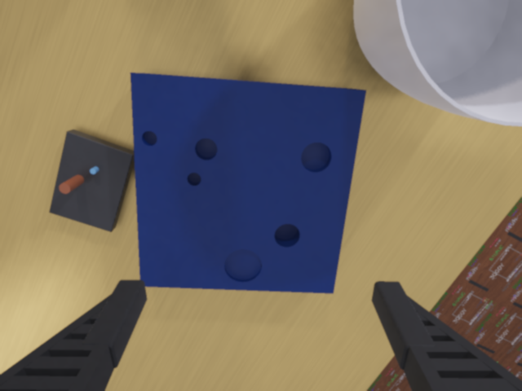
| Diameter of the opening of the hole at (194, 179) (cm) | 1.1 |
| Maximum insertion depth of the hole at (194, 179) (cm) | 0.8 |
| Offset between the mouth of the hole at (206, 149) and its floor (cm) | 0.9 |
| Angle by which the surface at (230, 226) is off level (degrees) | 0 |
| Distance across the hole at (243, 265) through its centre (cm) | 3.1 |
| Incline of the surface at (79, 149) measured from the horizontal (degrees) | 0 |
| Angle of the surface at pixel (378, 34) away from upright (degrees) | 4 |
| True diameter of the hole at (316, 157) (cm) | 2.3 |
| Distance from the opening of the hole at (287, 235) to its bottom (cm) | 1.4 |
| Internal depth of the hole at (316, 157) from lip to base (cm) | 0.8 |
